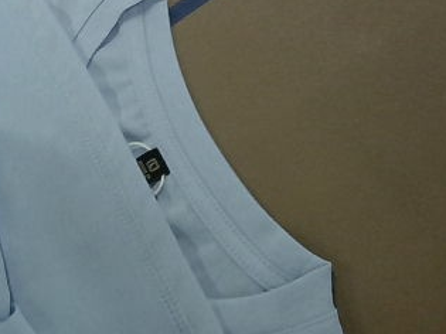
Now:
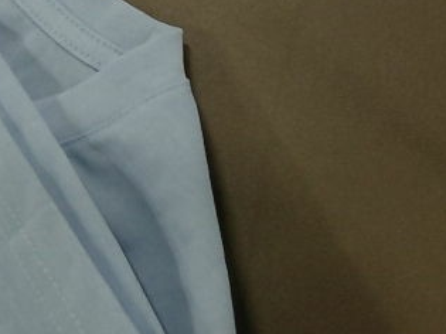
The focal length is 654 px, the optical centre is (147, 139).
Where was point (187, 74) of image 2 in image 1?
[337, 306]
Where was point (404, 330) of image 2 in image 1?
out of view
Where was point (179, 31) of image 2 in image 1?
[328, 266]
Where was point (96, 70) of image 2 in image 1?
[264, 289]
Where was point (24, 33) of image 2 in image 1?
[204, 243]
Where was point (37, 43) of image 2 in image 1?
[216, 256]
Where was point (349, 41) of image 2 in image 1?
out of view
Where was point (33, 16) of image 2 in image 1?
[214, 233]
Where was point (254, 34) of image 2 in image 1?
[395, 284]
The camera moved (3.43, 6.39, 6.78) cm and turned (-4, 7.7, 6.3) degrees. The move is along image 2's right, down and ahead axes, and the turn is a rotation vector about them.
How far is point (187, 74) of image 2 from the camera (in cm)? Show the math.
Same point in image 1: (337, 306)
Lens distortion: small
Without the rotation = (337, 306) rotated by (4, -7.7, -6.3) degrees = (257, 238)
Shift in y = 238 - 74 = 164 px
Pixels from centre = 238 - 139 = 99 px
Depth = (focal length · move down - pixels from centre · move ahead) / shift = (654 · 6.39 - 99 · 6.78) / 164 = (4179.06 - 671.22) / 164 = 3507.84 / 164 = 21.4 cm
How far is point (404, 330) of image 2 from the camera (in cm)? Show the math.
Same point in image 1: out of view, so can't triangulate
Estimated depth ≈ 18.3 cm
